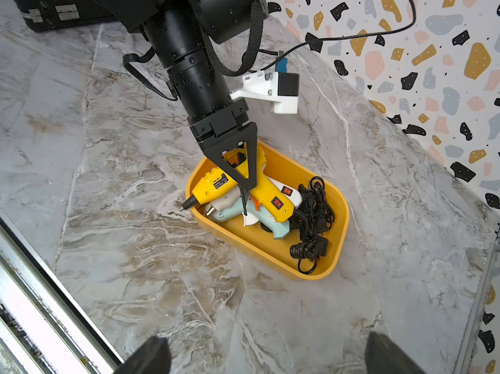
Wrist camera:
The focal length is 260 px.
**Question:** What is the current distance between the fingertips and the yellow box near (278, 168)? Report lengths in centimeters.
**Answer:** About 36.7 cm

